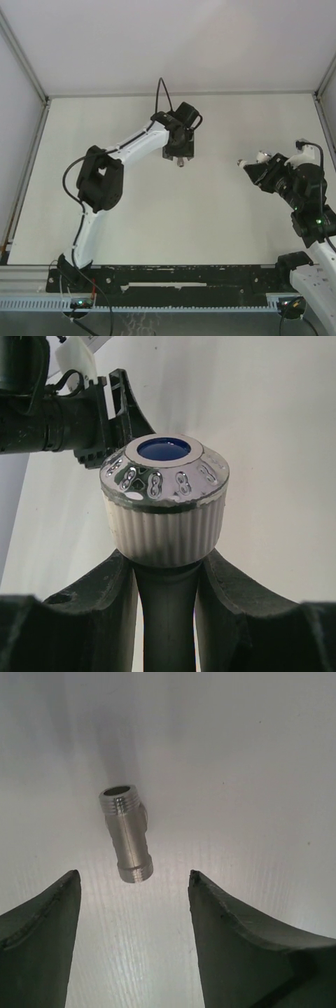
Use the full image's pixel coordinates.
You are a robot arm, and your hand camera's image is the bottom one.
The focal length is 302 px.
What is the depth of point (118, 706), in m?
0.157
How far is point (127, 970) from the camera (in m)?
0.244
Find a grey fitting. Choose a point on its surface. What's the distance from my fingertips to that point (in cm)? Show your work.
Where the fingertips would meet: pixel (135, 877), depth: about 14.9 cm
Grey fitting: pixel (127, 833), depth: about 15.8 cm
Forward = object depth - fingertip depth = 15.8 - 14.9 = 0.9 cm
Right of the fingertips: about -0.4 cm
Down from the fingertips: about -2.2 cm
Total distance = sqrt(forward^2 + right^2 + down^2) = sqrt(0.9^2 + (-0.4)^2 + (-2.2)^2) = 2.4 cm
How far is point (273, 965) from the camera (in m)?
0.055
